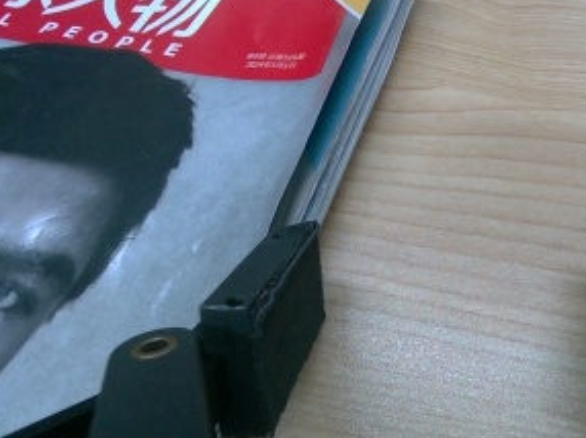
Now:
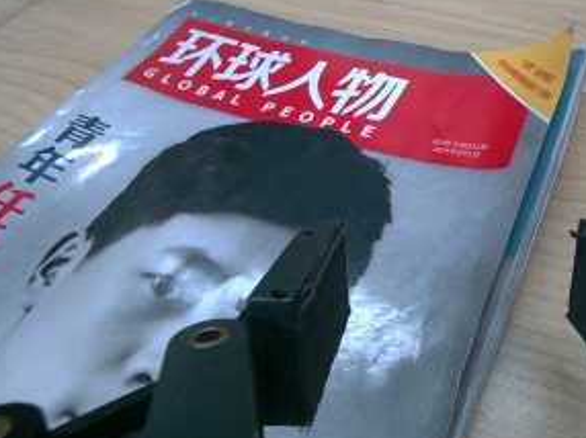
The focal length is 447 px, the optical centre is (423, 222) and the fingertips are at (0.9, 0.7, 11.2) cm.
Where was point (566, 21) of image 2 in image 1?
out of view
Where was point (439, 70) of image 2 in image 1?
out of view
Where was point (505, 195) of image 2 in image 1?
[313, 103]
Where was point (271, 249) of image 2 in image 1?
[41, 190]
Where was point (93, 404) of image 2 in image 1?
out of view
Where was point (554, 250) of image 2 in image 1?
[380, 165]
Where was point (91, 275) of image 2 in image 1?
out of view
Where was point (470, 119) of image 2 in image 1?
[289, 29]
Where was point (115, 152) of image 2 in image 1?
out of view
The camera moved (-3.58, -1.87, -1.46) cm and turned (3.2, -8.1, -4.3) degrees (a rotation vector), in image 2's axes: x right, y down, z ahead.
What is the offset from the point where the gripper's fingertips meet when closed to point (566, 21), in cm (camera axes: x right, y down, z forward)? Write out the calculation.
In image 1: out of view, so can't triangulate
Depth ≈ 21.0 cm
Right of the camera = (x - centre x) × depth / focal length = (566 - 423) × 21.0 / 447 = 6.7 cm
Down from the camera = (y - centre y) × depth / focal length = (21 - 222) × 21.0 / 447 = -9.4 cm
From the fingertips = (right, down, depth) - fingertips = (6.7, -9.4, 21.0) - (0.9, 0.7, 11.2) = (5.8, -10.1, 9.8) cm
Is that point where the fingertips would close? no
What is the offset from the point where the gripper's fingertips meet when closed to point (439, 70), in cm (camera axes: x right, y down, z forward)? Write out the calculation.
In image 1: out of view, so can't triangulate
Depth ≈ 19.2 cm
Right of the camera = (x - centre x) × depth / focal length = (439 - 423) × 19.2 / 447 = 0.7 cm
Down from the camera = (y - centre y) × depth / focal length = (70 - 222) × 19.2 / 447 = -6.5 cm
From the fingertips = (right, down, depth) - fingertips = (0.7, -6.5, 19.2) - (0.9, 0.7, 11.2) = (-0.2, -7.2, 8.0) cm
Is that point where the fingertips would close? no
